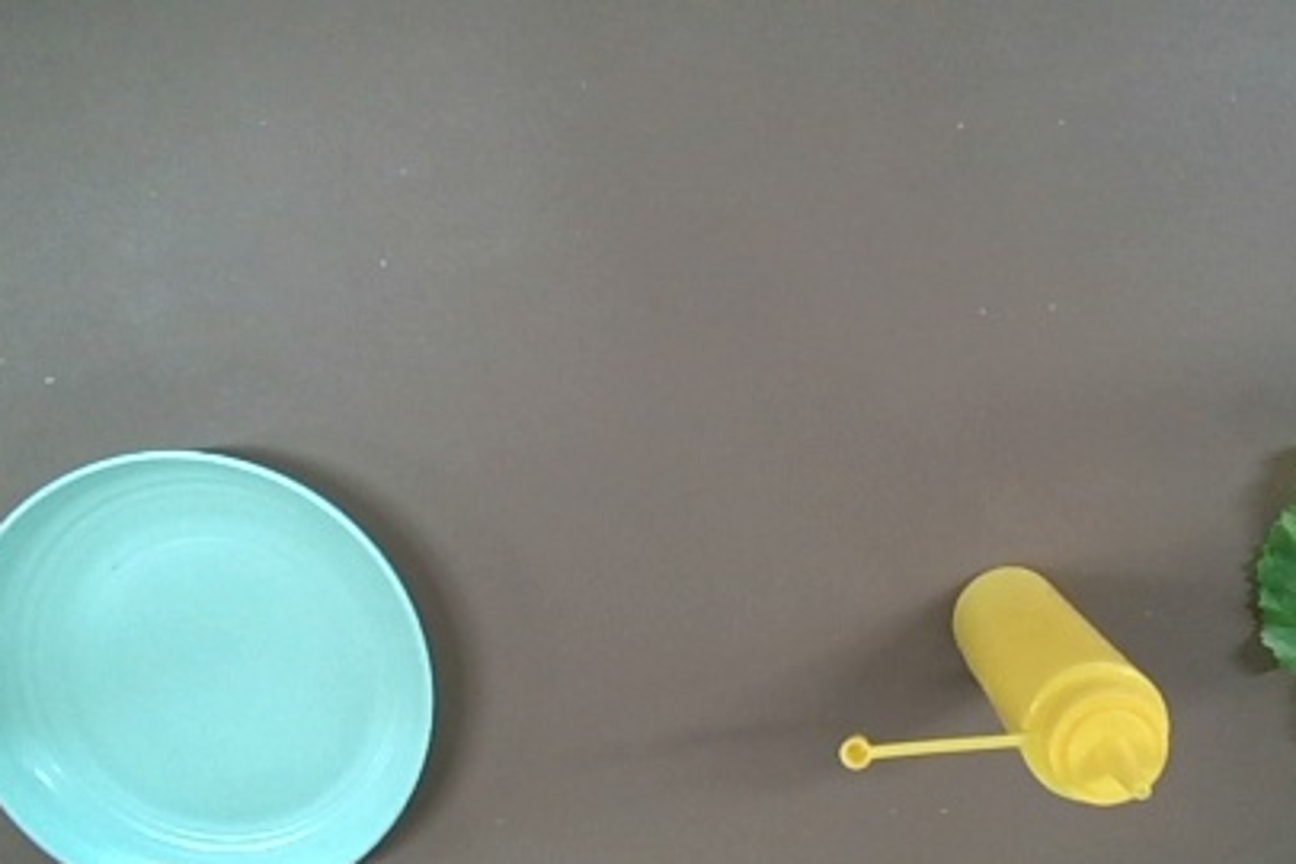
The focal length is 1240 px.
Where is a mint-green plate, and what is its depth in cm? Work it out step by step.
Pixel: (187, 654)
Opposite edges: (19, 508), (363, 852)
Size in pixels = √((363 - 19)² + (852 - 508)²) = 486 px
Physical size ≈ 19.8 cm
Depth = focal length × physical size / size in pixels = 1240 × 19.8 / 486 = 50.5 cm
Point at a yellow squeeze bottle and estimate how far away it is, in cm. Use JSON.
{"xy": [1089, 721], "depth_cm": 38.6}
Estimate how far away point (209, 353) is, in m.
0.507
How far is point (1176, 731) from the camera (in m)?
0.544
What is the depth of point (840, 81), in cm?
48.9
